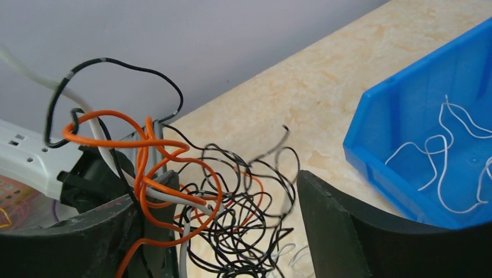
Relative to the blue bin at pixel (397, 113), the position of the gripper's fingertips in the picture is lower.
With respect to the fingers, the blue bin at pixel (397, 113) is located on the right.
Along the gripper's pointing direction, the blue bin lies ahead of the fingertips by 12.9 centimetres.
